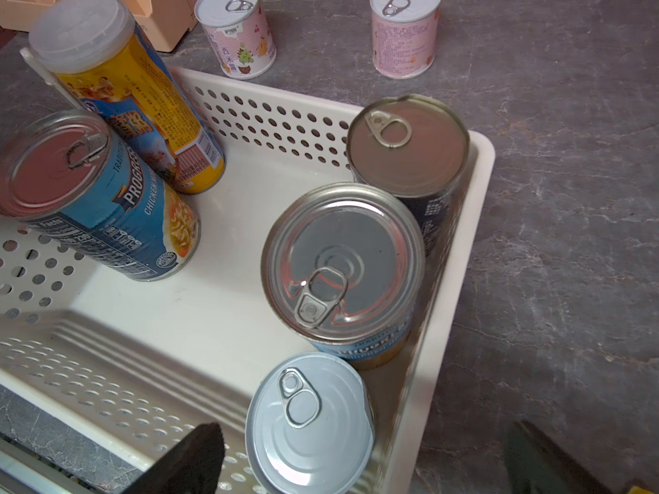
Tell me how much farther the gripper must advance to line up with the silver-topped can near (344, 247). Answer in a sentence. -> Along the tool axis, the silver-topped can near (344, 247) sits beyond the tool tip by 9.0 cm.
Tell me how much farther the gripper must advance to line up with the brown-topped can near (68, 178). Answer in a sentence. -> Along the tool axis, the brown-topped can near (68, 178) sits beyond the tool tip by 14.5 cm.
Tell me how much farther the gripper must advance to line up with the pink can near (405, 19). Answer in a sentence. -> Along the tool axis, the pink can near (405, 19) sits beyond the tool tip by 32.2 cm.
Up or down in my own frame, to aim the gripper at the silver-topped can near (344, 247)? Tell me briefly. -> The gripper should go up.
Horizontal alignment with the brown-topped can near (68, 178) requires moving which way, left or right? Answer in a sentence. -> The side of the gripper that the brown-topped can near (68, 178) is on is the left.
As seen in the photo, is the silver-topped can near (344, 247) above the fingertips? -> Yes.
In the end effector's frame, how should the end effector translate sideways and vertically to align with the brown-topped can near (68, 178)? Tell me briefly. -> Move 19.7 cm left and 4.6 cm up.
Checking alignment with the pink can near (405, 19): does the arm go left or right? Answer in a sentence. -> The lateral correction needed for the pink can near (405, 19) is to the right.
